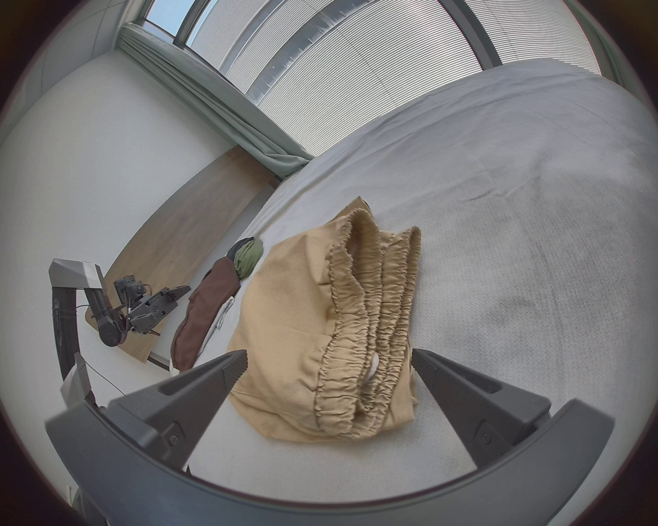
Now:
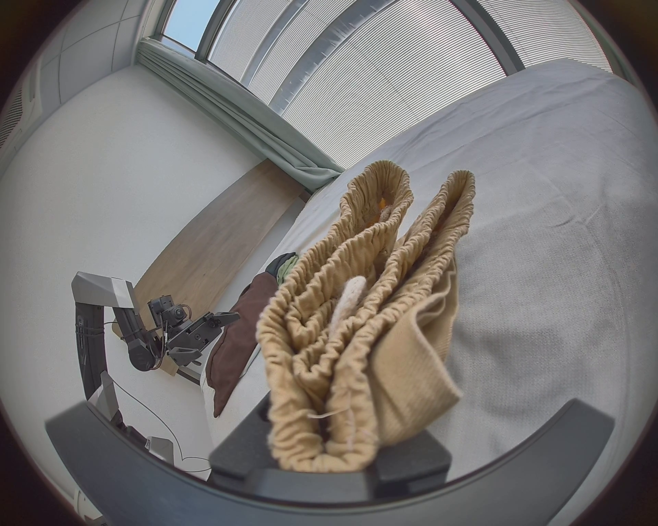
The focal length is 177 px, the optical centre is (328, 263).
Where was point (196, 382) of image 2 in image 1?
[166, 368]
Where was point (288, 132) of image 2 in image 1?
[259, 119]
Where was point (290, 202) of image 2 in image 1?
[258, 189]
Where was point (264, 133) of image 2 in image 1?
[235, 120]
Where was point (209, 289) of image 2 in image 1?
[176, 276]
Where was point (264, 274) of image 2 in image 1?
[224, 258]
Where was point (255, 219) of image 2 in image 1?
[223, 206]
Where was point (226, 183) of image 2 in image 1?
[195, 169]
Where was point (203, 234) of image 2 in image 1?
[170, 221]
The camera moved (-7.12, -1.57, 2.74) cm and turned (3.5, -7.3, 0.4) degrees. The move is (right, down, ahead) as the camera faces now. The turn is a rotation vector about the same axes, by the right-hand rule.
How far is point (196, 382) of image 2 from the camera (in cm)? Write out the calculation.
In image 1: (166, 368)
Lens distortion: too large to triangulate
Depth ~ 62.8 cm
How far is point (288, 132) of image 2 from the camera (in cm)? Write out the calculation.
In image 1: (259, 119)
Lens distortion: too large to triangulate
Depth ~ 101.0 cm
